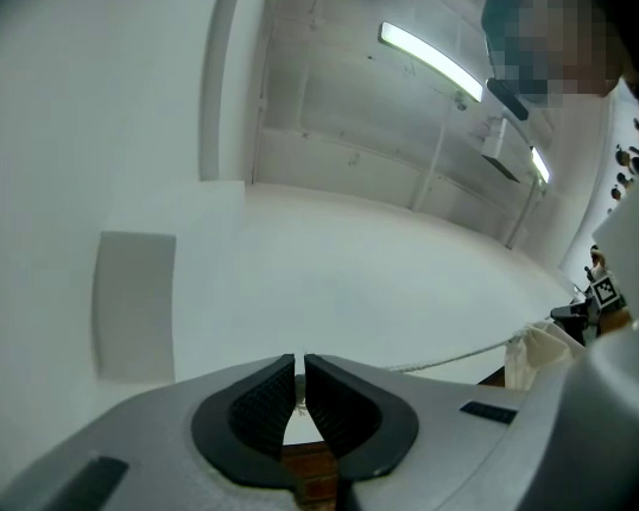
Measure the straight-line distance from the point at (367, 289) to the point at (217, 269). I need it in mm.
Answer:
471 mm
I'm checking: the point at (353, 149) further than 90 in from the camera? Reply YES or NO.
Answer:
NO
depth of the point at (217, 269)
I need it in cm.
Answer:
45.7 cm
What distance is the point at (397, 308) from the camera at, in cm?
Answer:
53.7 cm
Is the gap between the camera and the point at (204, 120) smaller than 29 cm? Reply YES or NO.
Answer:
NO
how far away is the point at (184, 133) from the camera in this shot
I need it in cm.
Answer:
41.0 cm
